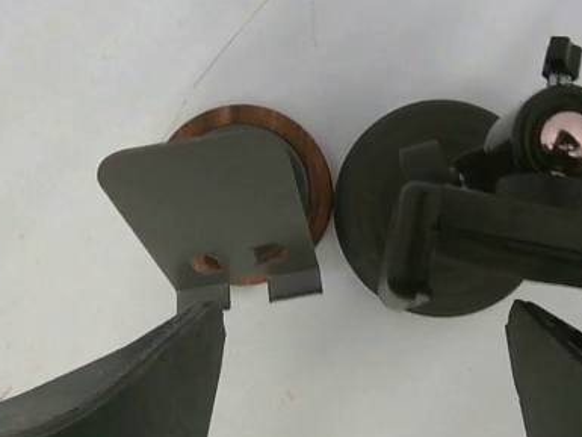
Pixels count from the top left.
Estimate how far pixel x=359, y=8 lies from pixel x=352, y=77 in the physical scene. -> 0.038m
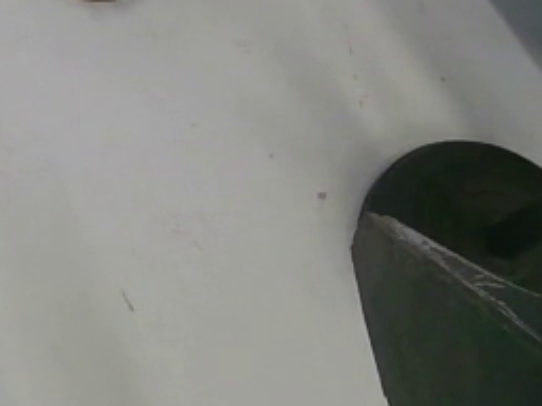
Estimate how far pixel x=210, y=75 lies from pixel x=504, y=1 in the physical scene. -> 0.181m
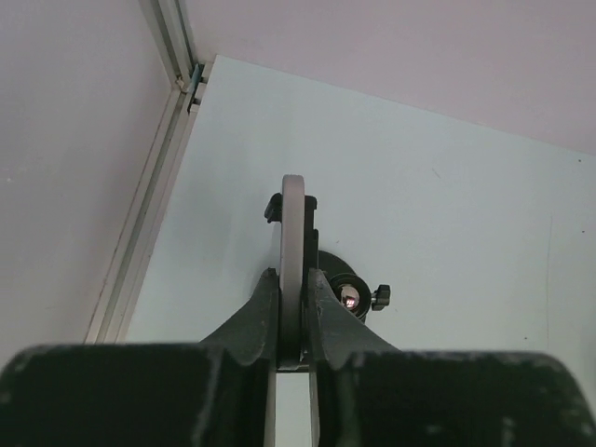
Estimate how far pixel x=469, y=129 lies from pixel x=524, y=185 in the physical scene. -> 0.093m
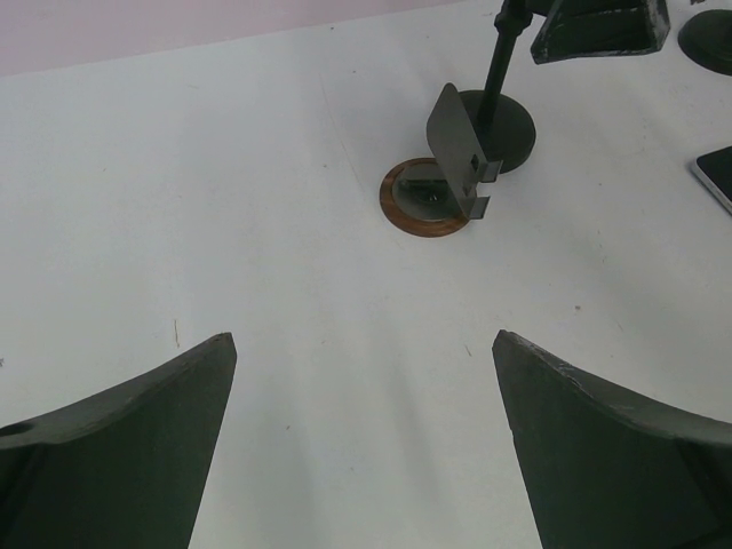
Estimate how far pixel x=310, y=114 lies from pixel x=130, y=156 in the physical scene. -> 0.193m
